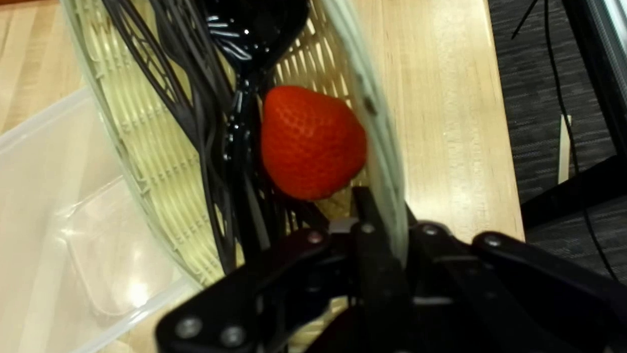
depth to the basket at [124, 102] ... 8.2 in
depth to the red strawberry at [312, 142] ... 6.0 in
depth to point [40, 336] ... 12.8 in
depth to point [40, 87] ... 16.1 in
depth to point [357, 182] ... 6.6 in
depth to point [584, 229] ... 47.0 in
